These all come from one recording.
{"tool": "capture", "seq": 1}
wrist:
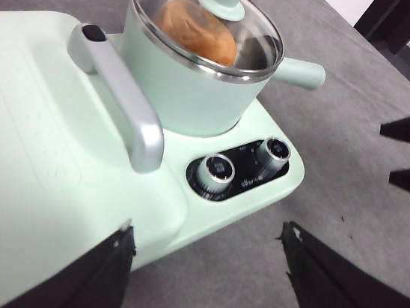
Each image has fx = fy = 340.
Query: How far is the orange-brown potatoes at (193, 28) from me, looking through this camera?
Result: 0.329m
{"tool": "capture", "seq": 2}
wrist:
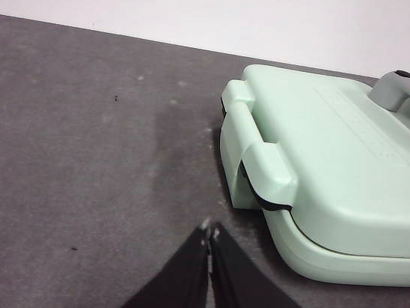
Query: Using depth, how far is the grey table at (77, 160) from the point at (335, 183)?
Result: 0.234m
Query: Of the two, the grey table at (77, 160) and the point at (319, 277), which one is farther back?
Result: the grey table at (77, 160)
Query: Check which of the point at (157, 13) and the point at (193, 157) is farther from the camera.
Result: the point at (157, 13)
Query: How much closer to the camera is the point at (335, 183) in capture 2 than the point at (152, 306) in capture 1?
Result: 0.074m
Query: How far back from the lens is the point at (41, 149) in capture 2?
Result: 0.332m
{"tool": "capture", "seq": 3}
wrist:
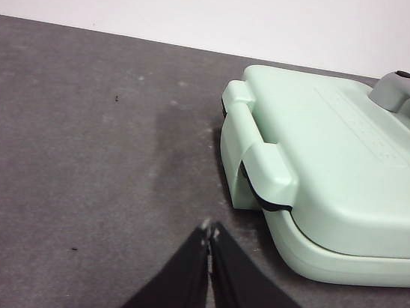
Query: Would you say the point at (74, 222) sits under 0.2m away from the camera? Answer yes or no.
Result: no
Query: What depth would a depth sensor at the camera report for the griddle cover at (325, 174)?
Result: 0.229m
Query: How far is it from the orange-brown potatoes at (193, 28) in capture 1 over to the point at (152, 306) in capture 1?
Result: 0.257m
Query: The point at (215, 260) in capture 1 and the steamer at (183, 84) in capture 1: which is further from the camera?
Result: the point at (215, 260) in capture 1
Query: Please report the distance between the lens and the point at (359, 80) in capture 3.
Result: 0.736m
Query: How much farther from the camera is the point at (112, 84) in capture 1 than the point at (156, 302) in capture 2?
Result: 0.188m
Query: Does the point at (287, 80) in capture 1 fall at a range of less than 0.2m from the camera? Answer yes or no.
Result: no
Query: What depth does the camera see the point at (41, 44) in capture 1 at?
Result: 0.307m
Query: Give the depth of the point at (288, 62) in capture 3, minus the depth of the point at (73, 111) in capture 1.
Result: 0.468m
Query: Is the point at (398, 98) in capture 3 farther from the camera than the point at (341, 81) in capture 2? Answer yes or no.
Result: no
